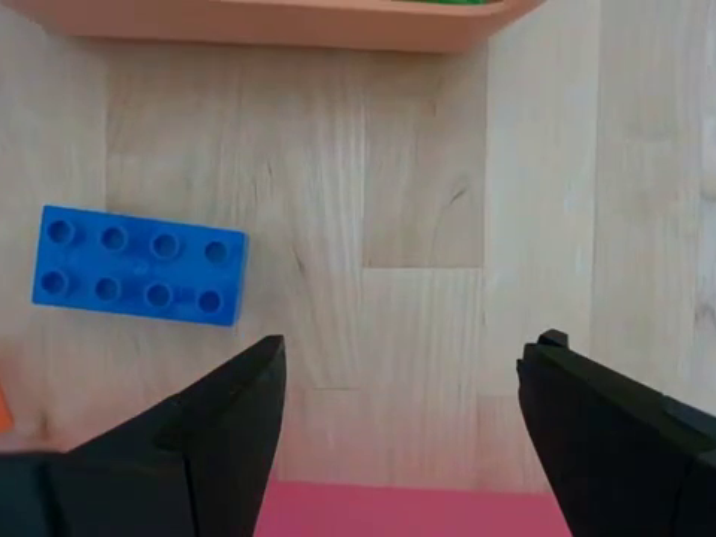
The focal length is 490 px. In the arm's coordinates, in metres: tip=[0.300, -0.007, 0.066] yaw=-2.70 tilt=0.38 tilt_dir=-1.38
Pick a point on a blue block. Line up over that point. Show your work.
Blue block: at (140, 264)
Where the gripper would land: (358, 320)
Error right in the image ~ -0.072 m
Error up in the image ~ 0.020 m
Image right, in the arm's axes = (cos(yaw), sin(yaw)) = (cos(-2.70), sin(-2.70)) = (-0.904, -0.427)
Image up, in the arm's axes = (-sin(yaw), cos(yaw)) = (0.427, -0.904)
Move = error right * image right + error up * image up = -0.072 * (-0.904, -0.427) + 0.020 * (0.427, -0.904) = (0.074, 0.013) m
New position = tip + move = (0.300, -0.007) + (0.074, 0.013) = (0.374, 0.006) m
Length of the move = sqrt(0.074**2 + 0.013**2) = 0.075 m
Lined up before moving (within 0.02 m)? 0.075 >= 0.02, so no
